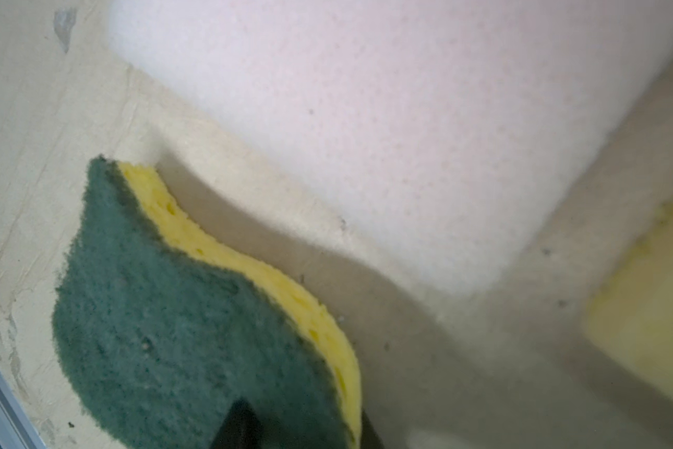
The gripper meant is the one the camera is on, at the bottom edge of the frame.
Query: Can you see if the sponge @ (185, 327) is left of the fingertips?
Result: yep
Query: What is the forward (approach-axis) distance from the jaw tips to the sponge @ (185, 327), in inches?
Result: roughly 0.4 in
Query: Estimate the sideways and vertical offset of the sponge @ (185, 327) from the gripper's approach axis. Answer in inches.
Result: left by 1.2 in; up by 0.9 in
